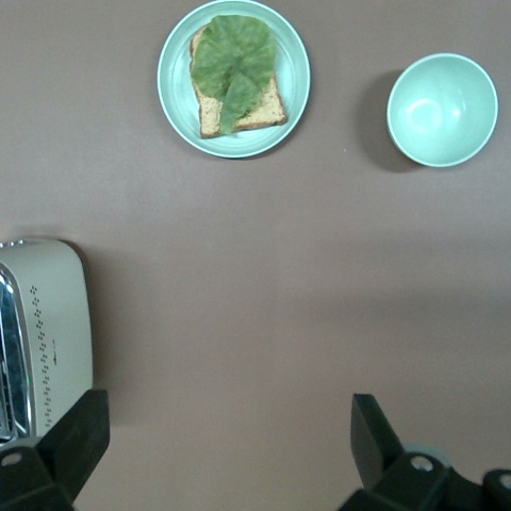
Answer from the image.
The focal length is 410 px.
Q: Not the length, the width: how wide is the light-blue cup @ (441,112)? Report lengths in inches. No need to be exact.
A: I'd put it at 5 inches.
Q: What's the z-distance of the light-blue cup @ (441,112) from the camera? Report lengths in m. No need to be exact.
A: It's about 0.55 metres away.
